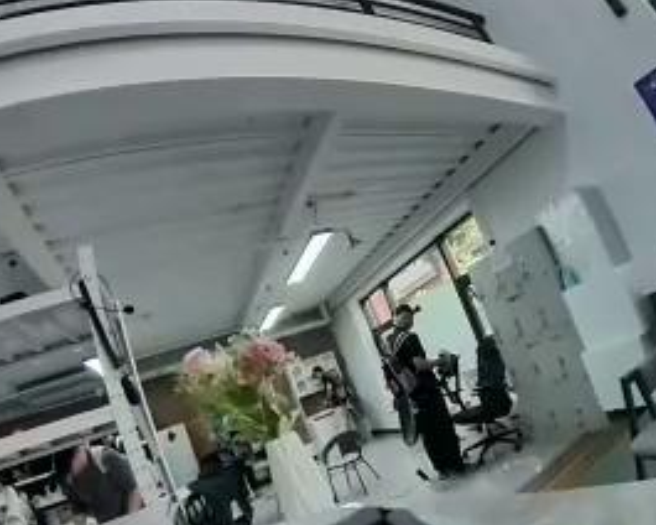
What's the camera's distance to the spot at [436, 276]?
I'd estimate 467.1 centimetres.
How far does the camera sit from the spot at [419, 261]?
Its depth is about 490.2 centimetres.
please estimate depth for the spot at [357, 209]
Roughly 399.4 centimetres from the viewpoint.
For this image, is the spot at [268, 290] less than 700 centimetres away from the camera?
yes
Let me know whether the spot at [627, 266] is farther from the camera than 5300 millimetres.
no
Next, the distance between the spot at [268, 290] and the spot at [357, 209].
I'd say 158.1 centimetres.
